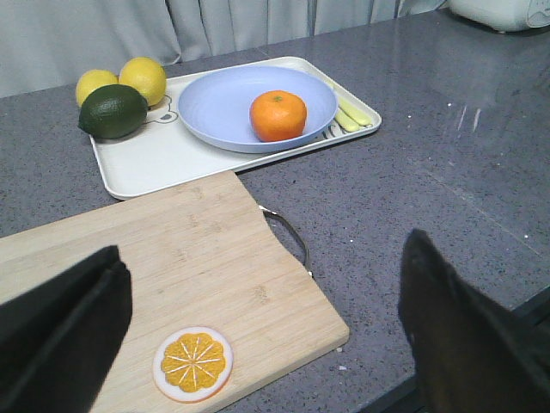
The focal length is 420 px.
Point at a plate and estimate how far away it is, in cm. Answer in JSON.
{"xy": [215, 103], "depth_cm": 64.7}
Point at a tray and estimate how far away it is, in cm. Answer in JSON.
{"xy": [163, 155], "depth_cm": 54.3}
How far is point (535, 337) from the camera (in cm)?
7.0
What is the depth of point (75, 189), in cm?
49.2
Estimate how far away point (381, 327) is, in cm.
35.6
